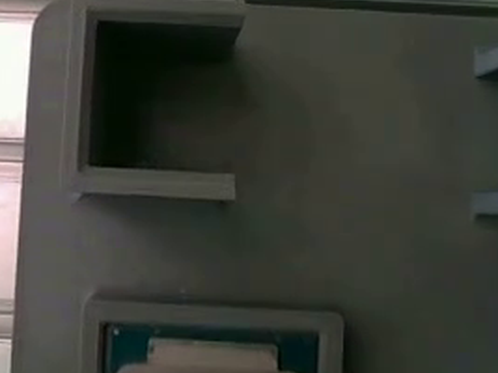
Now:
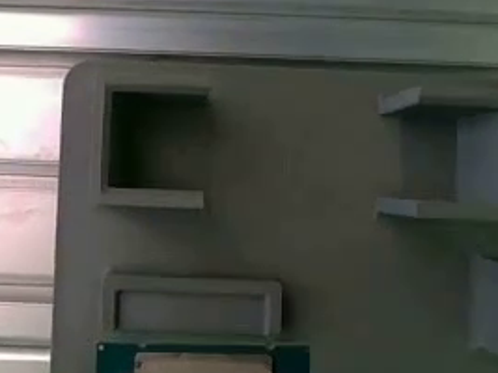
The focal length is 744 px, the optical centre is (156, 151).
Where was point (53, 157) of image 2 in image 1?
[17, 133]
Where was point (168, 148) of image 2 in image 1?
[180, 120]
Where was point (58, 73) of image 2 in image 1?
[28, 15]
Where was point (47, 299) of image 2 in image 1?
[5, 332]
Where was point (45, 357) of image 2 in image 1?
out of view
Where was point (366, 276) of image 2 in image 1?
[459, 307]
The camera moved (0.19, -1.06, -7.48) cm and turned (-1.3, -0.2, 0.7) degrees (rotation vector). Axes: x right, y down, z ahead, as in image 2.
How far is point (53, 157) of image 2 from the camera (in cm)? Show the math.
Same point in image 1: (17, 133)
Lens distortion: small
Without the rotation = (17, 133) rotated by (1.3, 0.2, -0.7) degrees = (19, 118)
Shift in y = 118 − 157 = -39 px
Pixels from centre = 118 − 151 = -33 px
Depth = (focal length × move down − pixels from centre × move ahead) ÷ shift = (744 × (-1.06) − (-33) × (-7.48)) ÷ (-39) = (-788.64 − 246.84) ÷ (-39) = -1035.48 ÷ (-39) = 26.6 cm
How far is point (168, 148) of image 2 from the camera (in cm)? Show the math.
Same point in image 1: (180, 120)
Lens distortion: small
Without the rotation = (180, 120) rotated by (1.3, 0.2, -0.7) degrees = (182, 103)
Shift in y = 103 − 148 = -45 px
Pixels from centre = 103 − 151 = -48 px
Depth = (focal length × move down − pixels from centre × move ahead) ÷ shift = (744 × (-1.06) − (-48) × (-7.48)) ÷ (-45) = (-788.64 − 359.04) ÷ (-45) = -1147.68 ÷ (-45) = 25.5 cm
